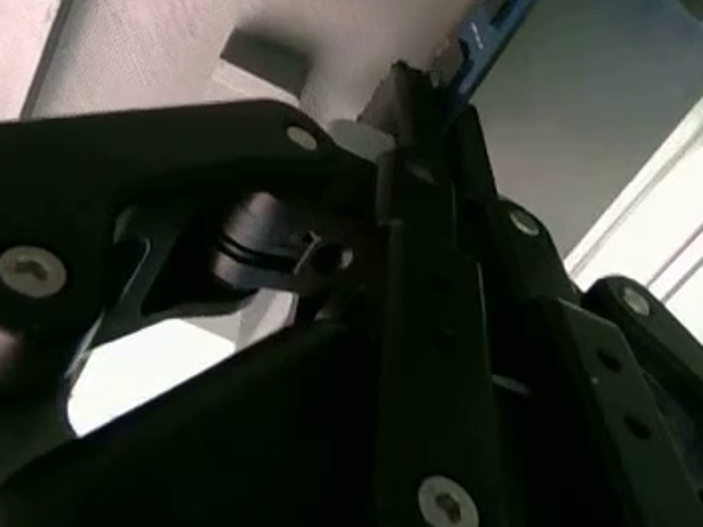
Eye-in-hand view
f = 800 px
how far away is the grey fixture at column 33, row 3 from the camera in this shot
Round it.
about 14 cm

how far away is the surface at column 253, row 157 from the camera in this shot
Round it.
about 11 cm

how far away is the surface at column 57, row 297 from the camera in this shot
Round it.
about 8 cm

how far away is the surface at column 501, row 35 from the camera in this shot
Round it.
about 14 cm

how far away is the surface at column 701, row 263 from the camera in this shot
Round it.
about 19 cm

